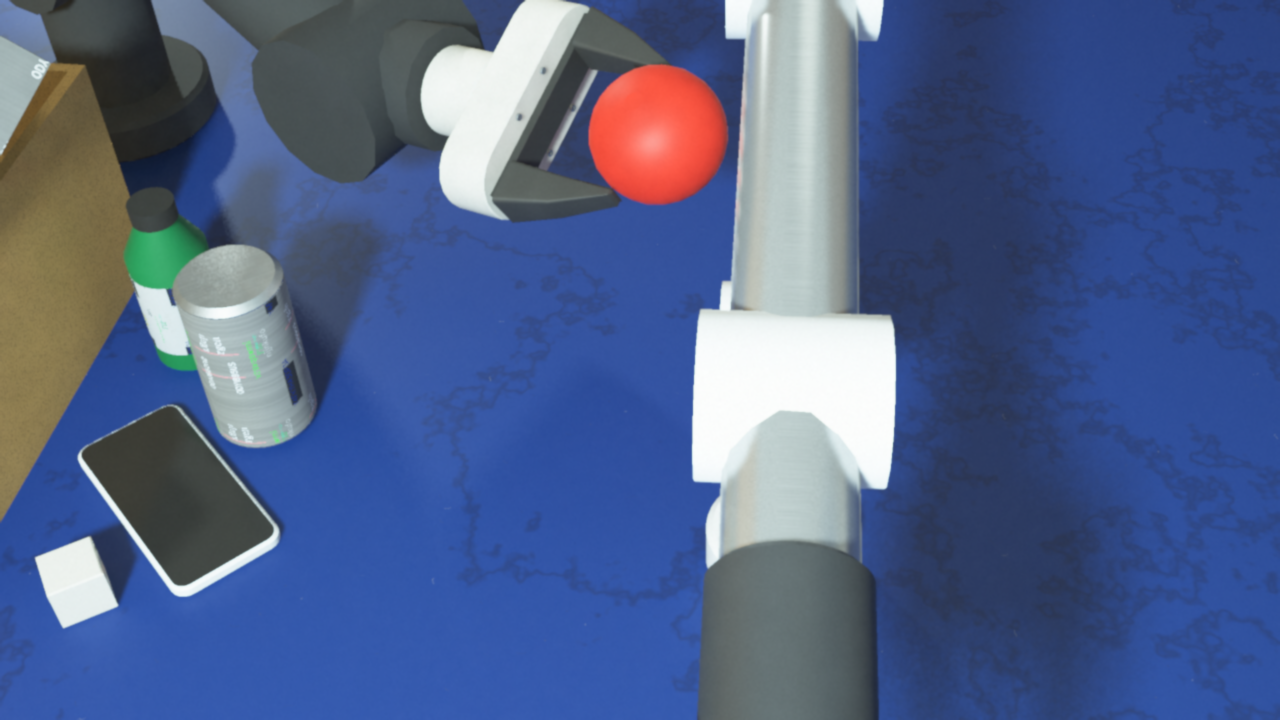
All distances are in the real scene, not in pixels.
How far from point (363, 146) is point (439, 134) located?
0.050 meters

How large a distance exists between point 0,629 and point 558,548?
328 millimetres

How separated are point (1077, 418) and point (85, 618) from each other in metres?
0.622

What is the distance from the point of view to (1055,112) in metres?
1.206

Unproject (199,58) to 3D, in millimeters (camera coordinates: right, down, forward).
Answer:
(-361, -247, 1235)

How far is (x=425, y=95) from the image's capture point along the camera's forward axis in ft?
3.160

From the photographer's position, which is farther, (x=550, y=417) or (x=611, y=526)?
(x=550, y=417)

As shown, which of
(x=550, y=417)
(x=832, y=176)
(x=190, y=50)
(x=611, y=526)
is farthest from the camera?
(x=190, y=50)

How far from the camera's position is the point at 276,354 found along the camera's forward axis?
0.924m

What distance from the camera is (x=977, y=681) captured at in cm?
83.3

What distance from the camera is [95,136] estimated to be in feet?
3.317

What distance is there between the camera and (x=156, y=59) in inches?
46.96

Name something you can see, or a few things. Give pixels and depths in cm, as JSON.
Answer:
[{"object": "can", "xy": [246, 344], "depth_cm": 90.6}, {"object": "bottle", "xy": [158, 268], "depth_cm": 96.3}]

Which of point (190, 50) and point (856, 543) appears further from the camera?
point (190, 50)

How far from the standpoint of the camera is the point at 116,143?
3.867 ft

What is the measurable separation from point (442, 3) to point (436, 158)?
0.199 metres

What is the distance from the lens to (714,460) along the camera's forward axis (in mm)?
521

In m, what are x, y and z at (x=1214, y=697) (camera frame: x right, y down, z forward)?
(0.313, 0.184, 0.821)
